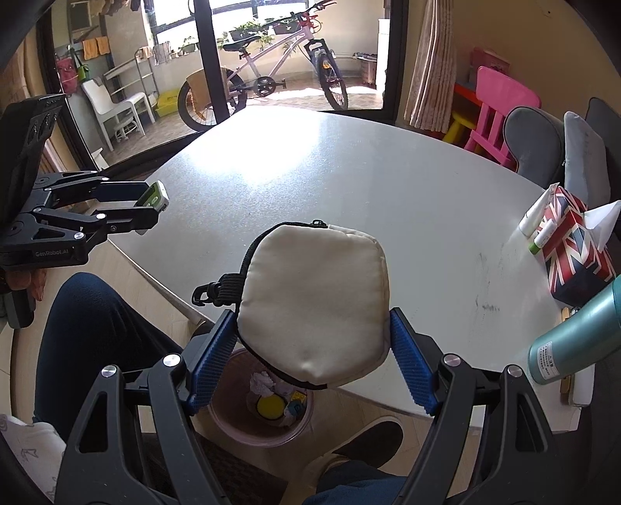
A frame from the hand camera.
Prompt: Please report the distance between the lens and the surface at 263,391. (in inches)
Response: ~21.1 in

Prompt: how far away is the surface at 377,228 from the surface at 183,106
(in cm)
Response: ~167.8 cm

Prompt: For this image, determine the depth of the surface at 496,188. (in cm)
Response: ~35.3 cm

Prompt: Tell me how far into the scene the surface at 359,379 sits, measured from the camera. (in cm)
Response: ~19.2 cm

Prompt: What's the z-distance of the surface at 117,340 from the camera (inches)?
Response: ~9.3 in

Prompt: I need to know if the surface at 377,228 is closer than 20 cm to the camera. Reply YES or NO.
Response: NO

